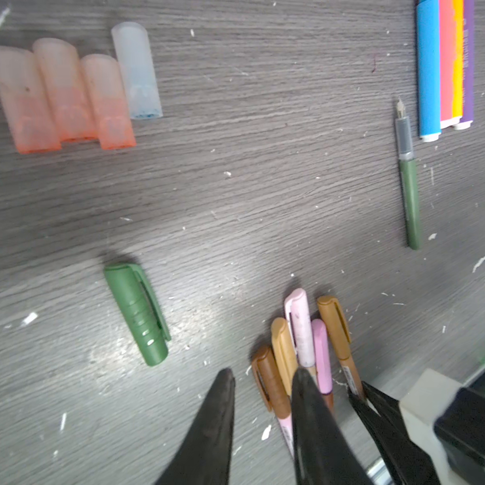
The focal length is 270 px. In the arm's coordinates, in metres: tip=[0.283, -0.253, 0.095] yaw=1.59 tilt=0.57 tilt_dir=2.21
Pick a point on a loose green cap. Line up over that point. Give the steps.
Loose green cap: pixel (136, 312)
Going straight down, the gripper lands at: (194, 302)
Error right in the image ~ -0.033 m
Error up in the image ~ 0.006 m, ignoring height (the point only appears below the landing spot because of the viewpoint)
Image right, in the arm's axes = (cos(yaw), sin(yaw)) = (cos(1.59), sin(1.59)) = (-0.019, 1.000)
Image up, in the arm's axes = (-sin(yaw), cos(yaw)) = (-1.000, -0.019)
Move = error right * image right + error up * image up = -0.033 * (-0.019, 1.000) + 0.006 * (-1.000, -0.019) = (-0.005, -0.033) m
Goal = tip + move = (0.283, -0.253) + (-0.005, -0.033) = (0.278, -0.286) m
Distance to move = sqrt((-0.005)**2 + (-0.033)**2) = 0.033 m
Already lined up (within 0.02 m)? 0.033 >= 0.02, so no
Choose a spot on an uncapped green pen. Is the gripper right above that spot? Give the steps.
Uncapped green pen: pixel (409, 189)
Going straight down, the gripper lands at: (194, 302)
Error right in the image ~ 0.184 m
Error up in the image ~ 0.064 m
Image right, in the arm's axes = (cos(yaw), sin(yaw)) = (cos(1.59), sin(1.59)) = (-0.019, 1.000)
Image up, in the arm's axes = (-sin(yaw), cos(yaw)) = (-1.000, -0.019)
Move = error right * image right + error up * image up = 0.184 * (-0.019, 1.000) + 0.064 * (-1.000, -0.019) = (-0.067, 0.183) m
Goal = tip + move = (0.283, -0.253) + (-0.067, 0.183) = (0.216, -0.070) m
Distance to move = sqrt((-0.067)**2 + 0.183**2) = 0.195 m
Lined up (within 0.02 m)? 0.195 >= 0.02, so no
